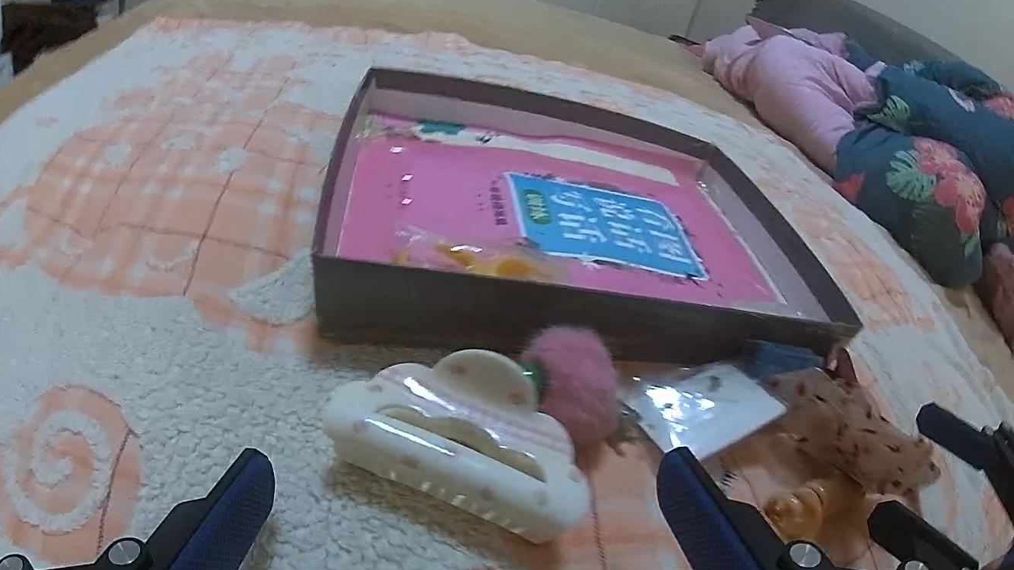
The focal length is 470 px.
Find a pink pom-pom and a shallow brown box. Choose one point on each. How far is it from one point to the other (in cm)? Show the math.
Pink pom-pom: at (575, 361), depth ~ 14.3 cm
Shallow brown box: at (367, 299), depth ~ 16.3 cm
Gap in the image plane ~ 7.1 cm
Depth gap = 16.3 - 14.3 = 2.0 cm
Total distance = sqrt(gap in the image plane**2 + depth gap**2) = sqrt(7.1**2 + 2.0**2) = 7.4 cm
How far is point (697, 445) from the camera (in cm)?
15.6
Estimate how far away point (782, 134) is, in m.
0.773
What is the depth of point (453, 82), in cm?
31.9
